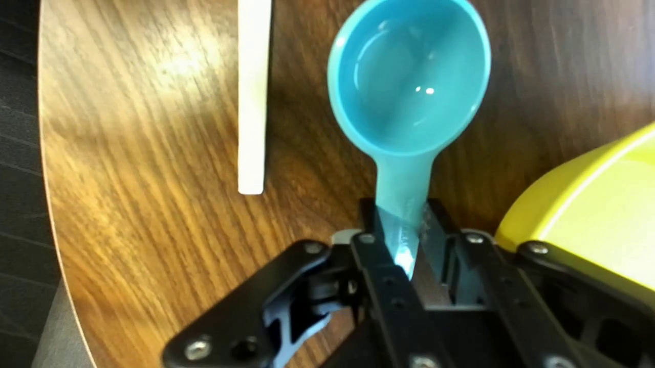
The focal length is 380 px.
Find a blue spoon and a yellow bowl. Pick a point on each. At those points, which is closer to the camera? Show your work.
Blue spoon: pixel (410, 62), depth ≈ 15.8 cm
Yellow bowl: pixel (583, 210), depth ≈ 20.0 cm
Compare the depths: 15.8 < 20.0
Closer to the camera: blue spoon
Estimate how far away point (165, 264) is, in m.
0.17
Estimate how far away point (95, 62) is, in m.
0.15
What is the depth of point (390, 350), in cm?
7.3
